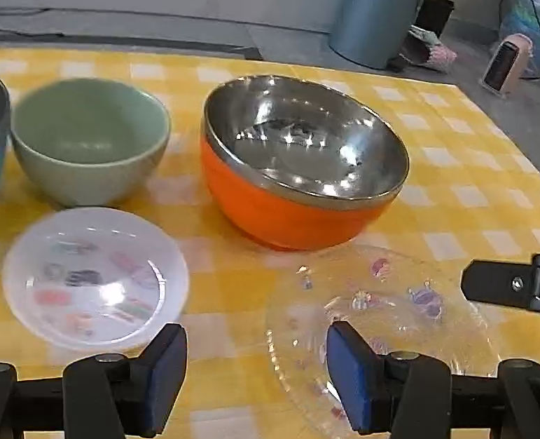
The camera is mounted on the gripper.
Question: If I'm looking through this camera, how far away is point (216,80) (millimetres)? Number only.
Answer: 465

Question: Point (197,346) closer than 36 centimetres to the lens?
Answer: yes

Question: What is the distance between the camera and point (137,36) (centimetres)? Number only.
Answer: 140.1

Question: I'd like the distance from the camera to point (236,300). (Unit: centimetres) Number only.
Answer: 28.6

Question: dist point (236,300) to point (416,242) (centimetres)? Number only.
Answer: 14.9

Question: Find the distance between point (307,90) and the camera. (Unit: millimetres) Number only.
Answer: 342

